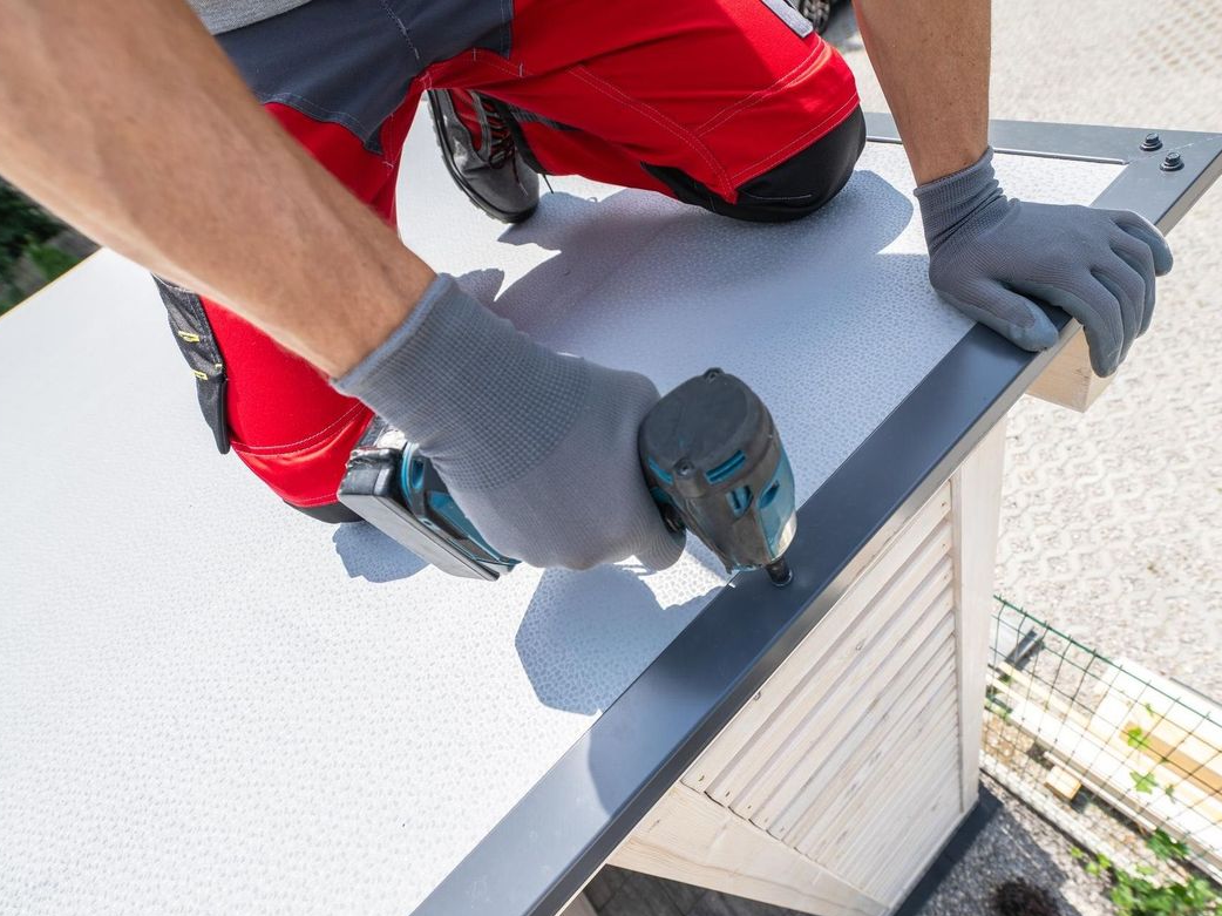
the gray work glove at pixel (518, 432), width
A rough figure will do. -> That'd be about 90 mm.
What's the camera depth reading for the black work shoe at pixel (486, 160)? A rough figure will do. -> Roughly 723 mm from the viewpoint.
When you look at this picture and think about how far things are from the camera, which would you say is nearer, the drill battery pack at pixel (413, 506) or the teal drill body at pixel (677, 462)? -> The teal drill body is closest.
Camera-to-gray work glove at pixel (518, 432) range? A rough figure will do. -> Roughly 407 mm from the viewpoint.
